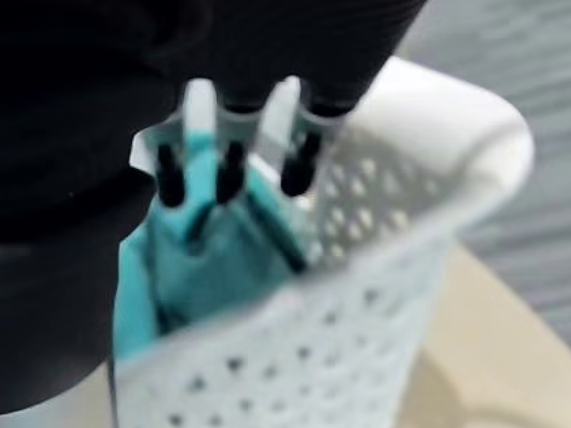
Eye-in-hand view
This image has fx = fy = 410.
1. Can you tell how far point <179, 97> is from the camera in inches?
3.3 inches
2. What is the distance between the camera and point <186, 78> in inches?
3.2 inches
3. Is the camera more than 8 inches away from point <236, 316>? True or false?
False
